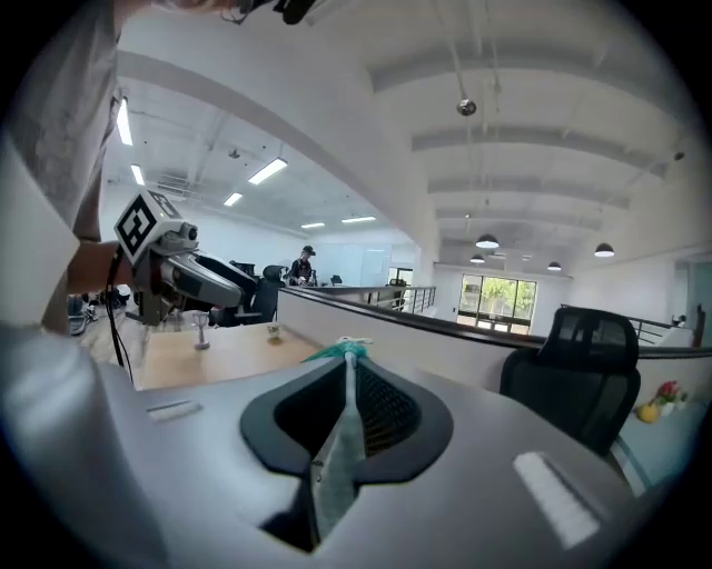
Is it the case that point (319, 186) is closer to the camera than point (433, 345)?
No.
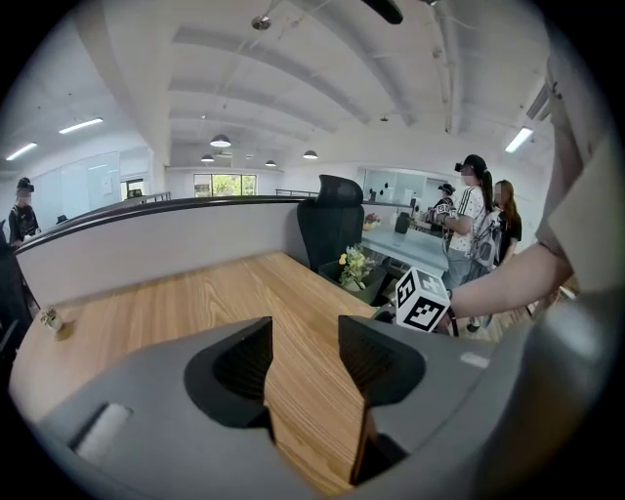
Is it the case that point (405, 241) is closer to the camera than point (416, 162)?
Yes.
